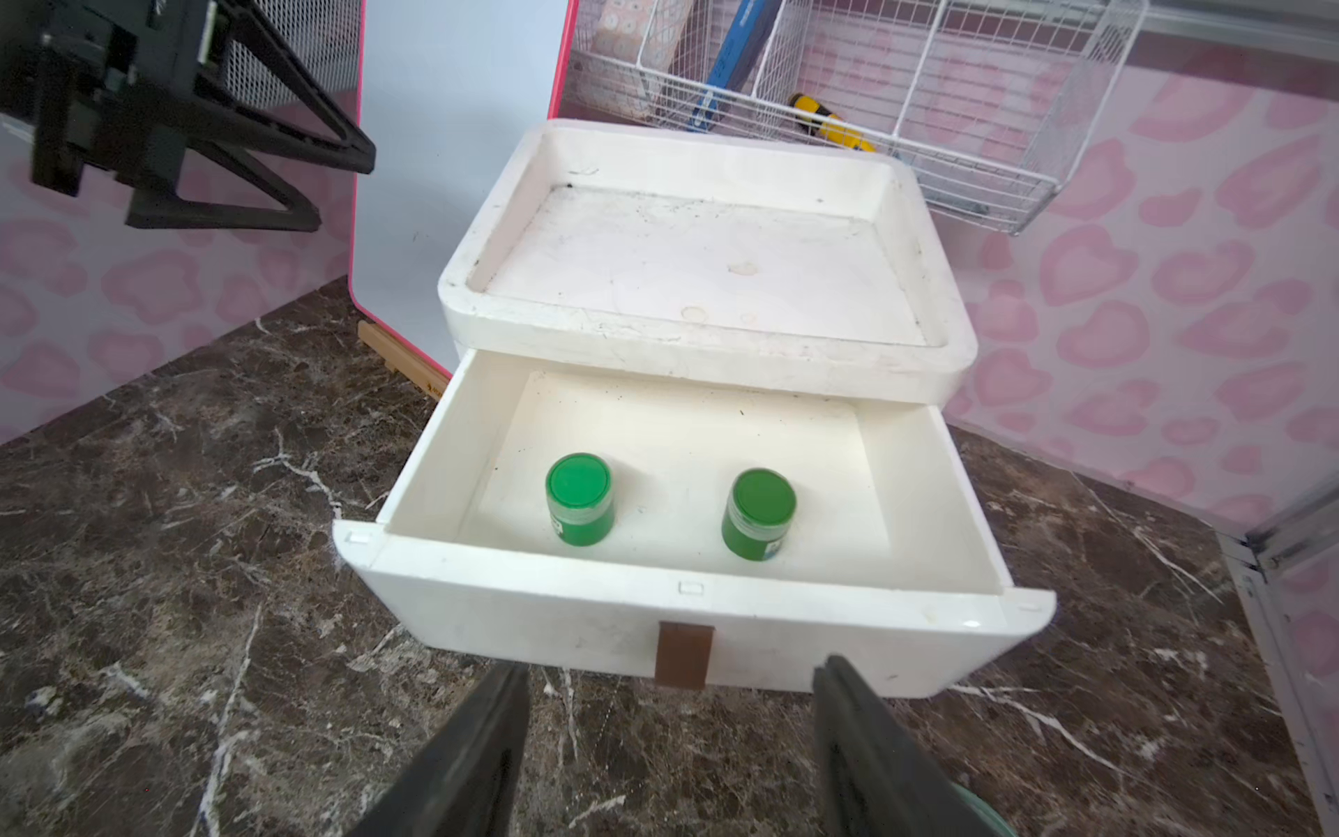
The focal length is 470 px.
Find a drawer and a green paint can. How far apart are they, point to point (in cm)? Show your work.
Drawer: pixel (467, 521), depth ≈ 24.3 cm
Green paint can: pixel (579, 483), depth ≈ 23.1 cm
Offset across the image ≈ 6.3 cm
Depth offset = 24.3 - 23.1 = 1.2 cm
Straight-line distance = √(offset across the image² + depth offset²) = √(6.3² + 1.2²) = 6.4 cm
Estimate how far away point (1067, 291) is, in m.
0.473
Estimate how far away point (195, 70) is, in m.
0.181
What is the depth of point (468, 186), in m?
0.427
